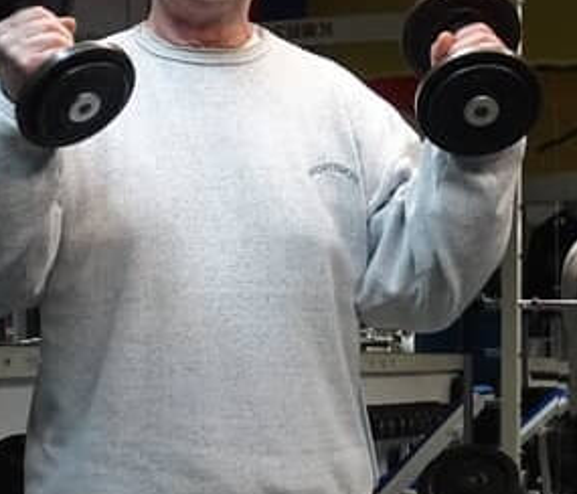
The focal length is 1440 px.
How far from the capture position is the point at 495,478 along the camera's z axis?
270 centimetres

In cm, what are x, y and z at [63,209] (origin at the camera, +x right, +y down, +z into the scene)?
(-17, -3, 107)

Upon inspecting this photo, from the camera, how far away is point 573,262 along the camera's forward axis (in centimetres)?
281

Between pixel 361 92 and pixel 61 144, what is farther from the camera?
pixel 361 92

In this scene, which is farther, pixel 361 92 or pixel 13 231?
pixel 361 92

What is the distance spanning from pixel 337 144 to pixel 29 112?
0.30 metres

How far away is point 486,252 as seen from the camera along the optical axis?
3.62ft

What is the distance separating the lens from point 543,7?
2.83m

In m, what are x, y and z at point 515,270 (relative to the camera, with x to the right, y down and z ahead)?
(0.43, 0.05, 2.78)

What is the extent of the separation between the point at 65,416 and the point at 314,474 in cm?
19

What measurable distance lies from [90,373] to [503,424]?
1818mm

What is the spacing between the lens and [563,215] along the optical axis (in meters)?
2.80

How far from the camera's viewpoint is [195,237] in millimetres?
1070

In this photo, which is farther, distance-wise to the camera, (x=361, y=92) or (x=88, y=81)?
(x=361, y=92)

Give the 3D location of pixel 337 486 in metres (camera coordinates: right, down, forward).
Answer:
(0.04, 0.18, 1.09)

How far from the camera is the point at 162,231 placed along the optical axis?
107 centimetres

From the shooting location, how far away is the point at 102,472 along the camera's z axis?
1038mm

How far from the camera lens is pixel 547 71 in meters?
2.77

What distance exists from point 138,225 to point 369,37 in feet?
6.18

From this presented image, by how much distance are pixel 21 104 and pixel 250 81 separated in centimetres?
25

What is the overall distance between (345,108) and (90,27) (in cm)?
181
